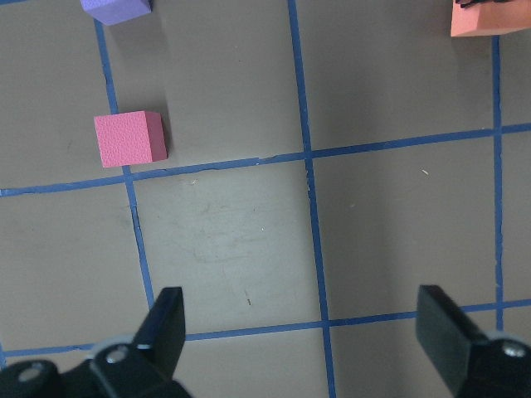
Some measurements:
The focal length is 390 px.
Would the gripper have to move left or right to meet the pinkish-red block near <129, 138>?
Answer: To bring the tool in line with the pinkish-red block near <129, 138>, nudge it left.
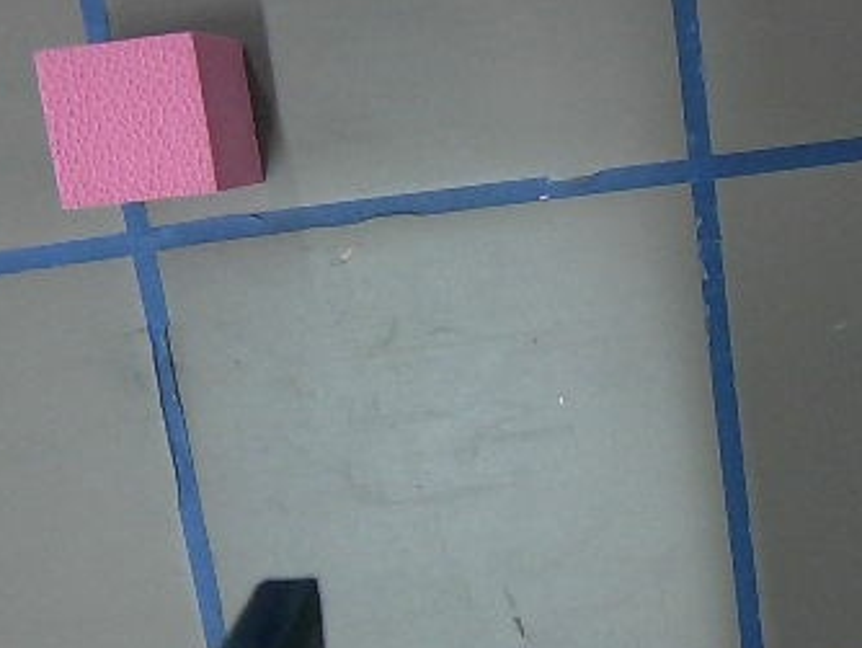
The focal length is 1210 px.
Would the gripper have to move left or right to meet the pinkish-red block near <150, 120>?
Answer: To bring the tool in line with the pinkish-red block near <150, 120>, nudge it left.
